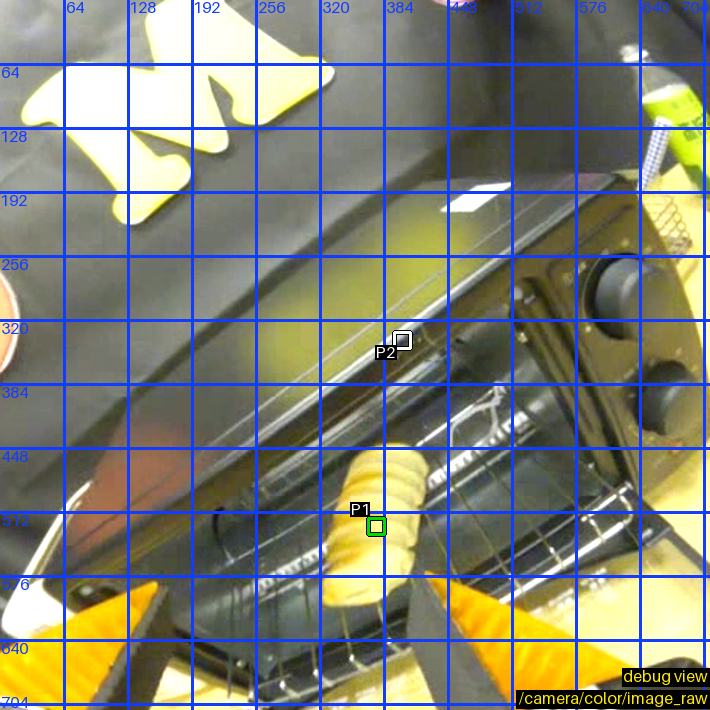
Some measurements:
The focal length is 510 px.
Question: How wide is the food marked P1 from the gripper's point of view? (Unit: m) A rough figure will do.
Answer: ~0.04 m

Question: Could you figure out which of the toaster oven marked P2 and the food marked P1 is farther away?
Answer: the food

